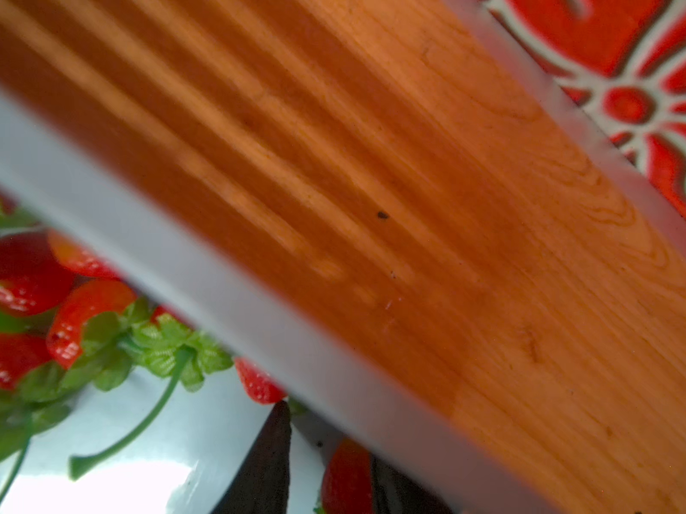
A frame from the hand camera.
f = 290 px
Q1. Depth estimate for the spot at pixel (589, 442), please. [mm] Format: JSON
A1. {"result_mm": 139}

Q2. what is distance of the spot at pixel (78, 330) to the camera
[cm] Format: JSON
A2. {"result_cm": 7.8}

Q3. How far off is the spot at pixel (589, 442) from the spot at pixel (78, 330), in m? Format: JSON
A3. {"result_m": 0.206}

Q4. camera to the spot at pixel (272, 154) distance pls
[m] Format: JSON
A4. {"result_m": 0.112}

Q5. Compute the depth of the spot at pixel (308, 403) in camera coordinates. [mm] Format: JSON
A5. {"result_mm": 100}

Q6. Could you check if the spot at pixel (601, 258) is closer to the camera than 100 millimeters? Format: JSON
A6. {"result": false}

